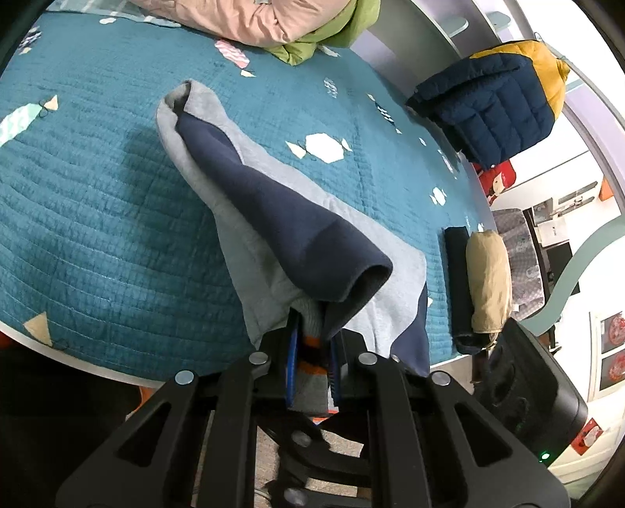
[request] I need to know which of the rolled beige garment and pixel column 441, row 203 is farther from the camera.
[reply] pixel column 441, row 203
